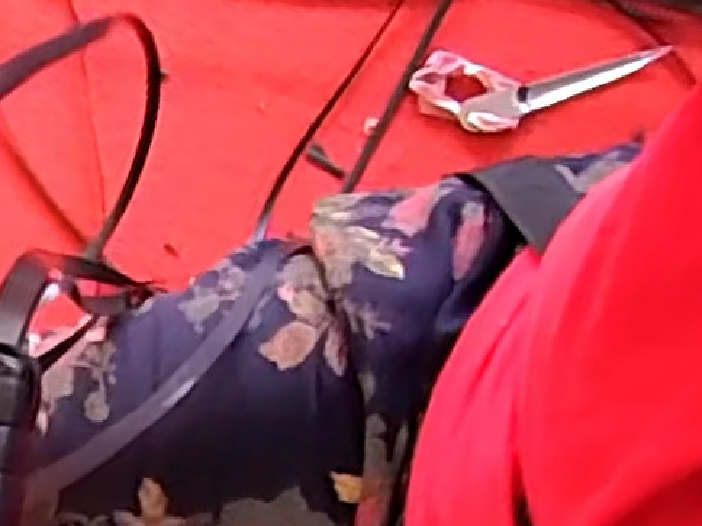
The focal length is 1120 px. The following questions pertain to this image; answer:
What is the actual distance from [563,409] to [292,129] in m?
0.615

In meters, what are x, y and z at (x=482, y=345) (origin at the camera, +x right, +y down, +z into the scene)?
(0.052, 0.033, 0.453)

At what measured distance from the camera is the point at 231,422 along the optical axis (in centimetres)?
47.4

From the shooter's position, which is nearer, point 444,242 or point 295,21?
point 444,242

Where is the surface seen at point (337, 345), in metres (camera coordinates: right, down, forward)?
(-0.006, 0.035, 0.477)

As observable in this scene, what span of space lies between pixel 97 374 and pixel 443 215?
170 mm

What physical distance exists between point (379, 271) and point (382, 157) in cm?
44.8

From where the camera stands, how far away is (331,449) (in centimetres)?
48.2

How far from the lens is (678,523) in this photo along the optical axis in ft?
1.046

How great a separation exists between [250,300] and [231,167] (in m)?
0.466

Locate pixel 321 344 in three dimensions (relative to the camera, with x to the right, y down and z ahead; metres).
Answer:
(-0.013, 0.034, 0.476)

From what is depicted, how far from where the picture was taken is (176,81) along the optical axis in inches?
37.79

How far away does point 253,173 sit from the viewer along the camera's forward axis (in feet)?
3.095

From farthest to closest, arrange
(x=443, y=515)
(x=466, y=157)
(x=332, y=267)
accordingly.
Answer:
(x=466, y=157) → (x=332, y=267) → (x=443, y=515)

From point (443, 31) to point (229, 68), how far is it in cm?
18.6

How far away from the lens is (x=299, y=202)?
0.932 meters

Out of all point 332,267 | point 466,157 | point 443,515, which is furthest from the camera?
point 466,157

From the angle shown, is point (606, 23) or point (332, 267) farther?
point (606, 23)

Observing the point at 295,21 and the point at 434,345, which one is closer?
the point at 434,345

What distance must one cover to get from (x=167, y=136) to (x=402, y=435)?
1.729ft

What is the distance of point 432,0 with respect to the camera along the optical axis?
3.165 feet

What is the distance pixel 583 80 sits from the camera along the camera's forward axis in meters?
0.956

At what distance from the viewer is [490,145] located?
36.91 inches
